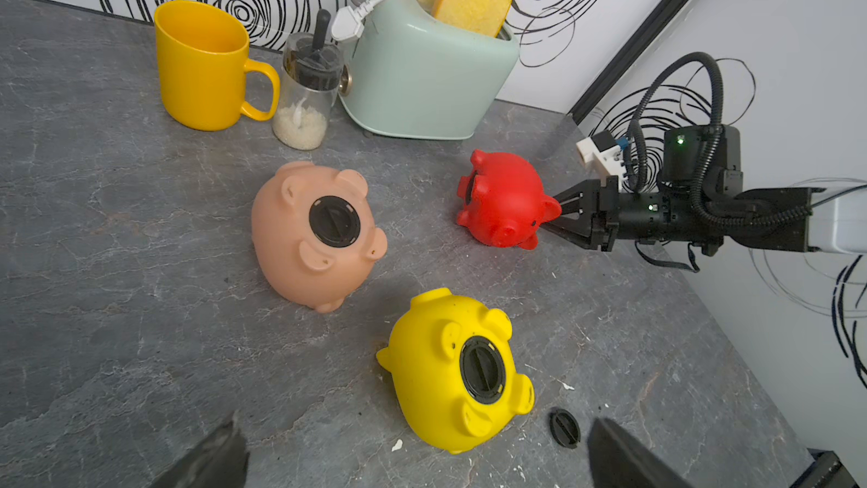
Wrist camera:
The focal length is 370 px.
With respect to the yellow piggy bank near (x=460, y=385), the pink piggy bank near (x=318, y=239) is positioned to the left in the frame.
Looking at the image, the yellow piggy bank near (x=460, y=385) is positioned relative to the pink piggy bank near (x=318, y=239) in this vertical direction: down.
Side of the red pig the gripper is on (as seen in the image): left
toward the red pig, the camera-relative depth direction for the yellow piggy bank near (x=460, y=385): farther
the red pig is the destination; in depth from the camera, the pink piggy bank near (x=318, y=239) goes farther
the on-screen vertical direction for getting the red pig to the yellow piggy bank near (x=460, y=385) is down
